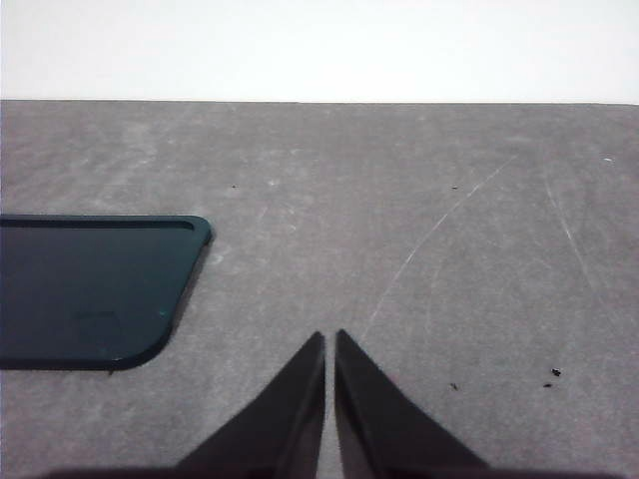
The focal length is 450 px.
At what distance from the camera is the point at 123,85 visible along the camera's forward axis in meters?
0.680

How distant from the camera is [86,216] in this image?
0.395 meters

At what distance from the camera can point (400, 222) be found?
40.1 cm

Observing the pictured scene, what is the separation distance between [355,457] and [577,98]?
74.1 centimetres

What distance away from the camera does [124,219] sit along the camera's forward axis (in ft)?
1.285

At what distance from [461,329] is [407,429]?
22.8 centimetres

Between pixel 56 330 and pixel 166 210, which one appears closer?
pixel 56 330

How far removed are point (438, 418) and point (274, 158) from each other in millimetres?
358

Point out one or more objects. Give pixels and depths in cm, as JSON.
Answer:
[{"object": "black tray", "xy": [89, 290], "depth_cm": 31.4}]

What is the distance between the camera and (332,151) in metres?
0.535

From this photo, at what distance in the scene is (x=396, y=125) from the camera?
2.015 feet

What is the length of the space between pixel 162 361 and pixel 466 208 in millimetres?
294

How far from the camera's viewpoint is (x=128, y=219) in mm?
392

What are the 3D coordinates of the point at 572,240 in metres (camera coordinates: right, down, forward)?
(0.204, 0.002, 0.377)

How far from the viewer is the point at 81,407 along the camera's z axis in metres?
0.240

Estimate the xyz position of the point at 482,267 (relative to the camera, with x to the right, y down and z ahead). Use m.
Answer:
(0.119, 0.023, 0.345)

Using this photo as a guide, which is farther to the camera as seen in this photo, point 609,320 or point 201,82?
point 201,82
